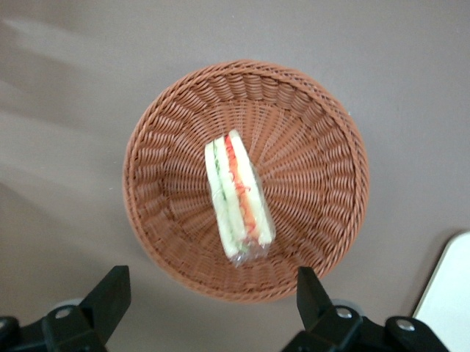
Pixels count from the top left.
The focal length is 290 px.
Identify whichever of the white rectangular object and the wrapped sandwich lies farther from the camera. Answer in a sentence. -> The white rectangular object is more distant.
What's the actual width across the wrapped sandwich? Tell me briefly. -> Roughly 2 in.
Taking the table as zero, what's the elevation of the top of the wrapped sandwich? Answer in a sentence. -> Its top is 5 in up.
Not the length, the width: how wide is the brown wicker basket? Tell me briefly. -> Around 11 in across.
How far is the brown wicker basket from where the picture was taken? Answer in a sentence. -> Its depth is about 14 in.
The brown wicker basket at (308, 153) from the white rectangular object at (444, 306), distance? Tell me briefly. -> 12 in or so.
